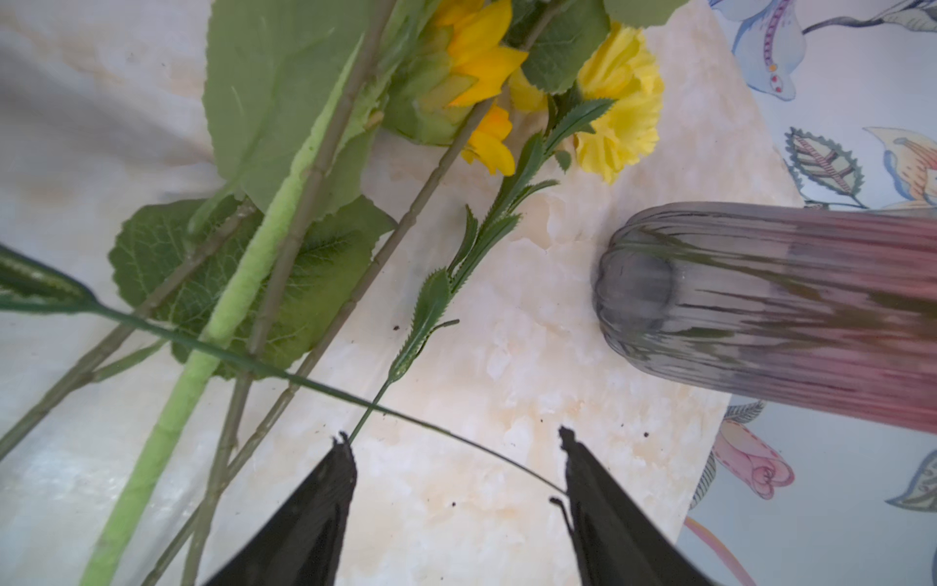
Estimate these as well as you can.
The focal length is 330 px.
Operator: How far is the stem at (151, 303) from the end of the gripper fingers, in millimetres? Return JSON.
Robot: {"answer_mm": 104}
